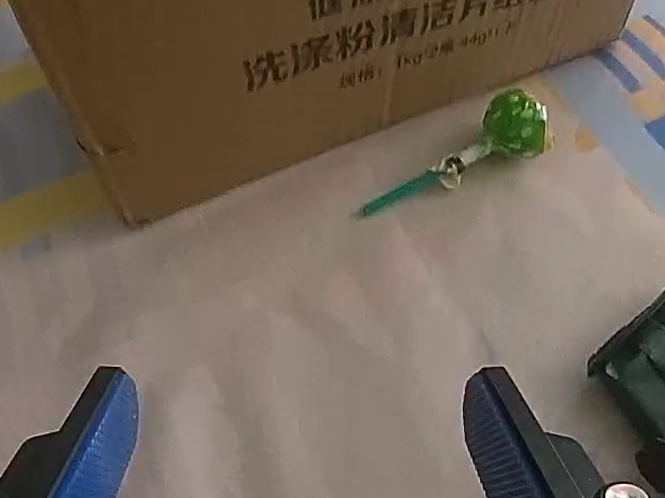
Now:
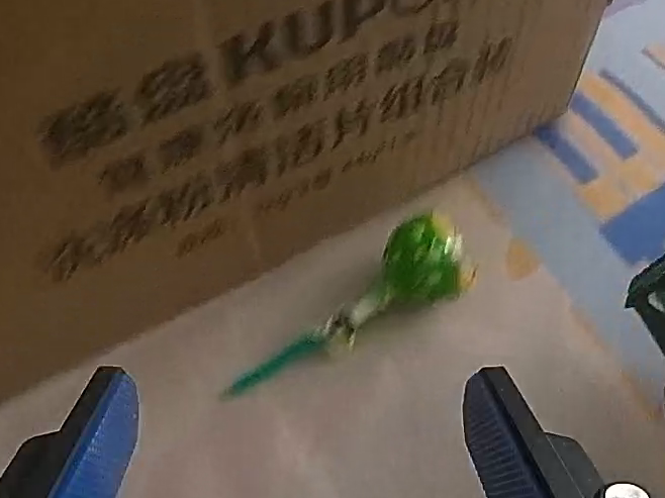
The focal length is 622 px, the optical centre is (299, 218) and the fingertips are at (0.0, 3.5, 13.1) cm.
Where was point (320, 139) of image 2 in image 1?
[453, 11]
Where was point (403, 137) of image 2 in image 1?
[505, 27]
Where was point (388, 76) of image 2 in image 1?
out of view
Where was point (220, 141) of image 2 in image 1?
out of view
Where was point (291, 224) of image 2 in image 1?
[415, 88]
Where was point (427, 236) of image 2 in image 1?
[521, 100]
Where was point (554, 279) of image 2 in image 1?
[610, 155]
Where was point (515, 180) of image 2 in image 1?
[579, 83]
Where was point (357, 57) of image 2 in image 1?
out of view
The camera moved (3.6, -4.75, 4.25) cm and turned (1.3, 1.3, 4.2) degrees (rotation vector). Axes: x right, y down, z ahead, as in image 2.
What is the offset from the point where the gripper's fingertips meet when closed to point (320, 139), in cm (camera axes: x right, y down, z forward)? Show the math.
Match in image 1: (453, 11)
Lens distortion: too large to triangulate
Depth: about 15.2 cm
Right of the camera = (x - centre x) * depth / focal length = (320 - 299) * 15.2 / 622 = 0.5 cm
Down from the camera = (y - centre y) * depth / focal length = (139 - 218) * 15.2 / 622 = -1.9 cm
Offset = (right, down, depth) - fingertips = (0.5, -1.9, 15.2) - (0.0, 3.5, 13.1) = (0.5, -5.4, 2.1) cm
Between the fingers? no
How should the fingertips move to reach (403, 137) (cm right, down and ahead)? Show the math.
Match in image 1: (505, 27)
Lens distortion: too large to triangulate
Depth: about 17.0 cm
Right of the camera = (x - centre x) * depth / focal length = (403 - 299) * 17.0 / 622 = 2.8 cm
Down from the camera = (y - centre y) * depth / focal length = (137 - 218) * 17.0 / 622 = -2.2 cm
Offset = (right, down, depth) - fingertips = (2.8, -2.2, 17.0) - (0.0, 3.5, 13.1) = (2.8, -5.7, 3.9) cm
Between the fingers? no
